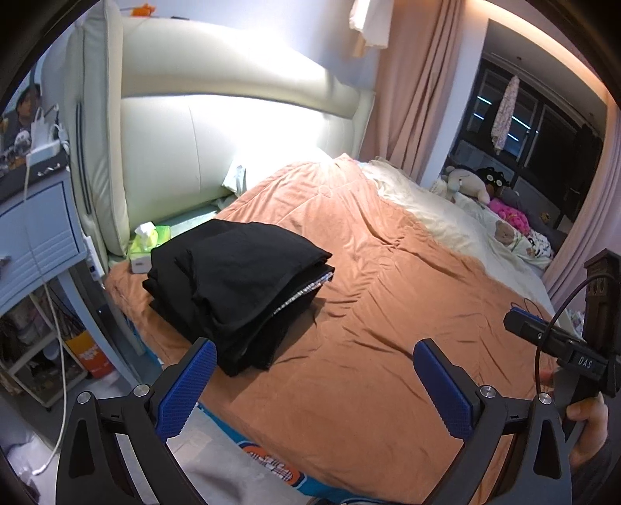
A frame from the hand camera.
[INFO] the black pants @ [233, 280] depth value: 31.4 cm
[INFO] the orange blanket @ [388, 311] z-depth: 55.7 cm
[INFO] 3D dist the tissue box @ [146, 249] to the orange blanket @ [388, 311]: 57.8 cm
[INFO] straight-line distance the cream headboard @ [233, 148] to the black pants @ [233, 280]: 55.4 cm
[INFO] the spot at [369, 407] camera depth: 34.6 cm
